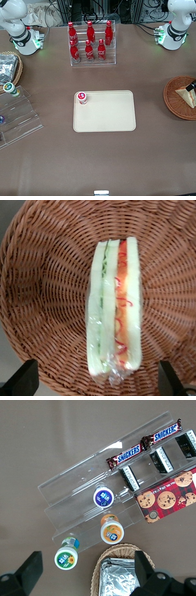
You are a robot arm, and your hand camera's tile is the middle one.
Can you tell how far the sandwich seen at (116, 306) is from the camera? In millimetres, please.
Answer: 200mm.
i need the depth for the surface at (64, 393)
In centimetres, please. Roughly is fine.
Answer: 28cm.
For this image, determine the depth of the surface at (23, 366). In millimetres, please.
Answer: 147mm.
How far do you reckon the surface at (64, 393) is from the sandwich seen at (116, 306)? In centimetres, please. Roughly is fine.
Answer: 16cm.
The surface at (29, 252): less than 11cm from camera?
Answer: Nope.
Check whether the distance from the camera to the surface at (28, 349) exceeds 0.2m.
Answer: Yep.
